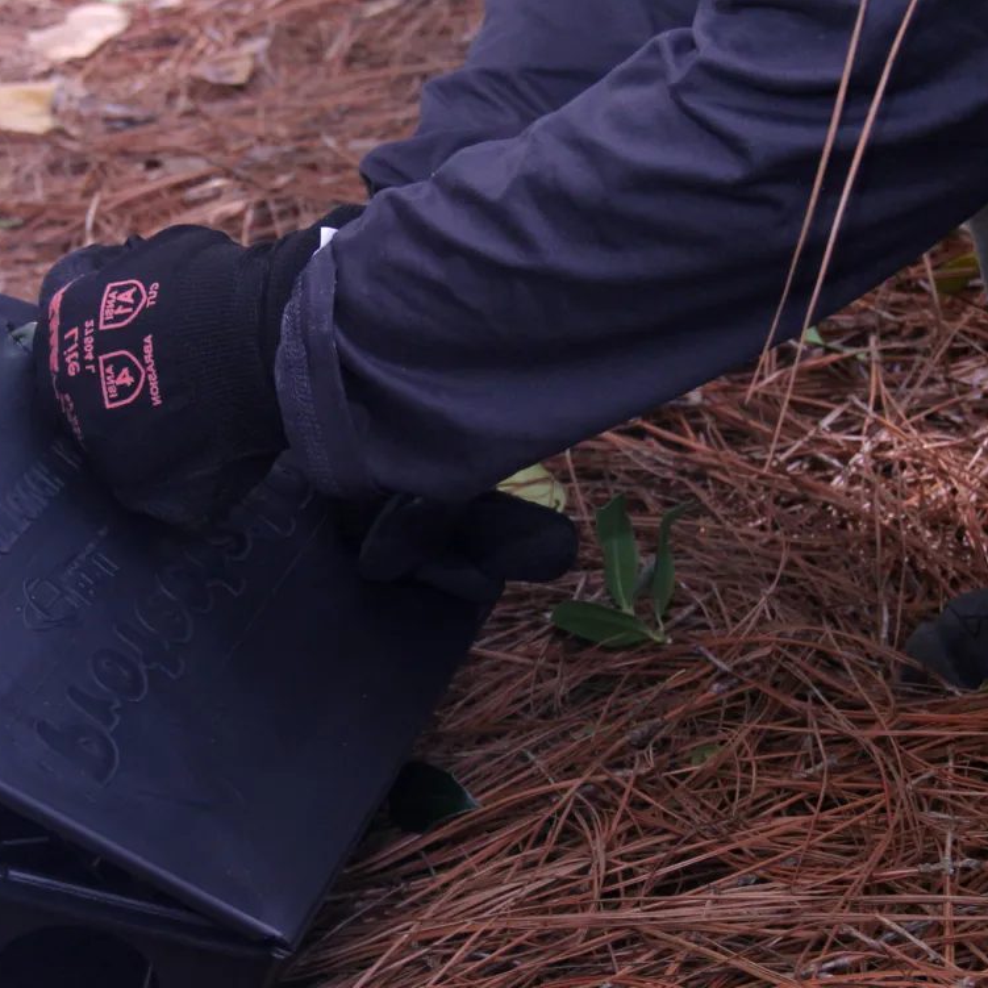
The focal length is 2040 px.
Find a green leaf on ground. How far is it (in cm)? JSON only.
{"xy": [617, 553], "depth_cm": 78.4}
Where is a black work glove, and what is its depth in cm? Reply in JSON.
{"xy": [174, 363], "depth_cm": 68.9}
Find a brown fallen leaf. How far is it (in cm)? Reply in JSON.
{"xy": [4, 107], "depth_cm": 113.3}
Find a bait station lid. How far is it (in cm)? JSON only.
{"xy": [125, 632], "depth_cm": 68.7}
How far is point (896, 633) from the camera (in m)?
0.78
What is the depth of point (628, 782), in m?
0.73
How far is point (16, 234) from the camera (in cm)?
102.2
